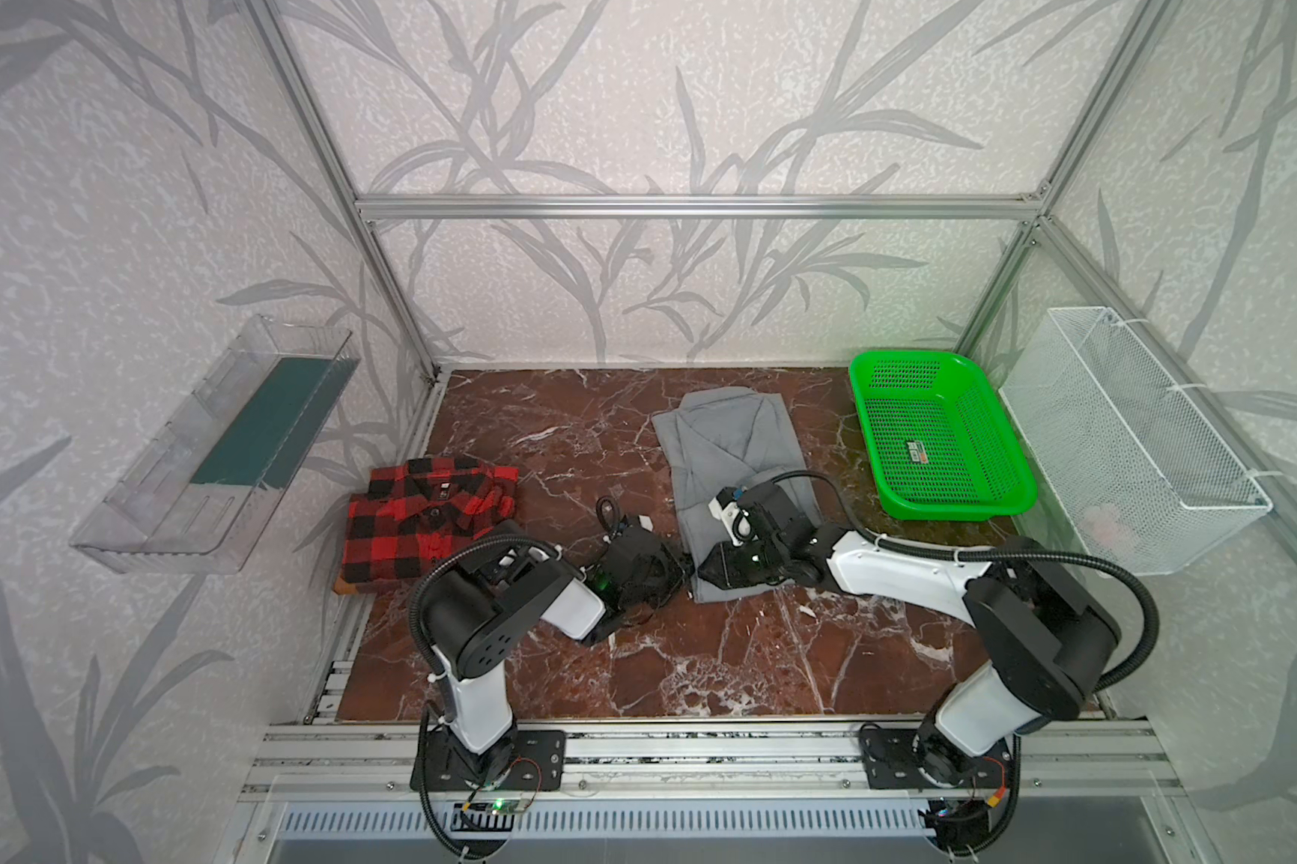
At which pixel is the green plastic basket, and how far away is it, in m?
(943, 444), 1.111 m
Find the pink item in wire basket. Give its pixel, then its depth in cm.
(1100, 522), 75.8 cm
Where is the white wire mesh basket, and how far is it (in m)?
(1117, 475), 0.817 m
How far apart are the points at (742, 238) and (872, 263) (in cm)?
26.8
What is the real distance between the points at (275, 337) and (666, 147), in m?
0.664
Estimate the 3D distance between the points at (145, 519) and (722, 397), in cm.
91.2
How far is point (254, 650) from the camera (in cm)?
76.8
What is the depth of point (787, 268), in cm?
110.5
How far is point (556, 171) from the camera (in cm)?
94.1
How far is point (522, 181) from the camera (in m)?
0.957
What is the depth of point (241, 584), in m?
0.745
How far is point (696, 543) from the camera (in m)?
0.928
